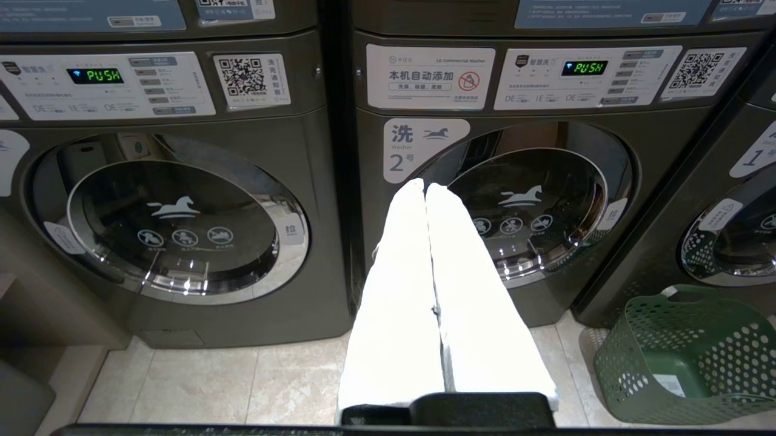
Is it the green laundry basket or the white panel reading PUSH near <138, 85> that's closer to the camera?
white panel reading PUSH
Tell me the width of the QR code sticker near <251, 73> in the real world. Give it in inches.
3.8
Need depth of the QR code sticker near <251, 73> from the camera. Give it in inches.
23.8
